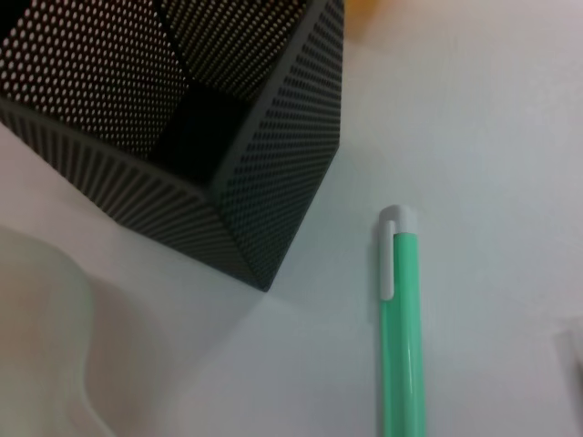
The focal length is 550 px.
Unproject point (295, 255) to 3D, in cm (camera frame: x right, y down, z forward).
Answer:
(0.4, 1.4, 21.7)

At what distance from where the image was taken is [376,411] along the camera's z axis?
19.7 cm

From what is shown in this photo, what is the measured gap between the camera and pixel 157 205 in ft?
0.494

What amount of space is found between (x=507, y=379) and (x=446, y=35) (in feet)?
0.475

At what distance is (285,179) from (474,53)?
0.122 m

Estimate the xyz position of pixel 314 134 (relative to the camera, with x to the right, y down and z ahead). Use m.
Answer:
(0.010, -0.028, 0.181)

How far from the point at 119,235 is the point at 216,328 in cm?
5.6

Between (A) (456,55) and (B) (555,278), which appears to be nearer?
(B) (555,278)

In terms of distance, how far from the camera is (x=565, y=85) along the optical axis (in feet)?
0.761

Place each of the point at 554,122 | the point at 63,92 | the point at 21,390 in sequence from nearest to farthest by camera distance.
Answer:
the point at 63,92
the point at 21,390
the point at 554,122

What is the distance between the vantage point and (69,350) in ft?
0.548

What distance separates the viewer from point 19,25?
0.144 m

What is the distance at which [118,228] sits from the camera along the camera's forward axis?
0.227 metres

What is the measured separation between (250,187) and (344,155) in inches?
3.88

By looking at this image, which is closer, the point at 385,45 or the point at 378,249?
the point at 378,249

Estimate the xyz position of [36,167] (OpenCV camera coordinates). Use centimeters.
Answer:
(-10.6, -2.2, 23.8)

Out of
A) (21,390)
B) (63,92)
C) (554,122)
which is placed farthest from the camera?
(554,122)

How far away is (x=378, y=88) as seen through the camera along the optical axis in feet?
0.783

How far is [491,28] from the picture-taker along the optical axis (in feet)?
0.800

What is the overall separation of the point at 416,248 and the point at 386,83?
7.5 cm

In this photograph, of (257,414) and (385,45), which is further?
(385,45)

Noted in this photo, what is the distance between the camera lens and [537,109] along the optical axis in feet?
0.752

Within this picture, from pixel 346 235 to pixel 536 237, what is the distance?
0.234ft
